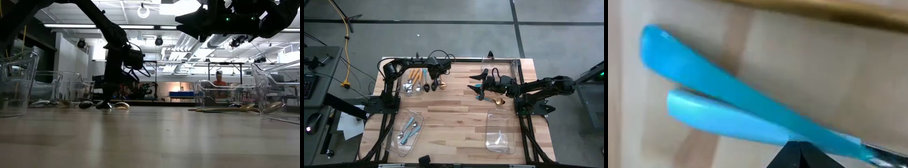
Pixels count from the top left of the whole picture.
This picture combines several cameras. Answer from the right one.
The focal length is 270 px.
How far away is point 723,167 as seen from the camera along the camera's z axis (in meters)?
0.135

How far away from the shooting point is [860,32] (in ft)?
0.300

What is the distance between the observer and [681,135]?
0.137m

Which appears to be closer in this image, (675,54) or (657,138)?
(675,54)

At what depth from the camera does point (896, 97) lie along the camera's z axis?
94mm

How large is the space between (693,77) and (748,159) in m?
0.047

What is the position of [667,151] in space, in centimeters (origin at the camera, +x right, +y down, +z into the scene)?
(-4.9, 3.7, 14.4)

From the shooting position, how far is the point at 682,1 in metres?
0.111

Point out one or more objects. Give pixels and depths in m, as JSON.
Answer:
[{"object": "light-blue handle", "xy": [749, 105], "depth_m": 0.111}]

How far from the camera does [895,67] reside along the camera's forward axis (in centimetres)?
9.1

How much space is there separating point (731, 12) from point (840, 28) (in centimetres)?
4.2

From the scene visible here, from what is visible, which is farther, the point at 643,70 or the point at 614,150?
the point at 614,150

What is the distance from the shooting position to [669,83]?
127 mm

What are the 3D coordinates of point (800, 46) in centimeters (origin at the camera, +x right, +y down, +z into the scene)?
(1.6, -1.4, 10.1)

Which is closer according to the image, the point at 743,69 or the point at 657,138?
the point at 743,69

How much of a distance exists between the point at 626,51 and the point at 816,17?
0.089 metres

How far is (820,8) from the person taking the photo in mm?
92

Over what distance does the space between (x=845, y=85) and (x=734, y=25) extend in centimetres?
4.9
